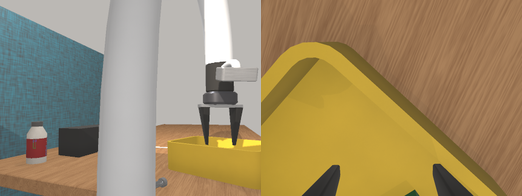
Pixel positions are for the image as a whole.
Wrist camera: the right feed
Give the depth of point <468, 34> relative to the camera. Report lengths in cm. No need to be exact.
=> Its depth is about 18 centimeters.
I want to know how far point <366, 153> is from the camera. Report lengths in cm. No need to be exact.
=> Roughly 19 centimeters.
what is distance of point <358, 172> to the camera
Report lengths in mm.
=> About 195 millimeters.
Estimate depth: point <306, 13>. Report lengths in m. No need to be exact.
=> Roughly 0.17 meters from the viewpoint.
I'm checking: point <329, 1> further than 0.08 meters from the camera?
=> Yep.
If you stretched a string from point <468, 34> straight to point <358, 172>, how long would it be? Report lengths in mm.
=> Best guess: 137 millimeters.
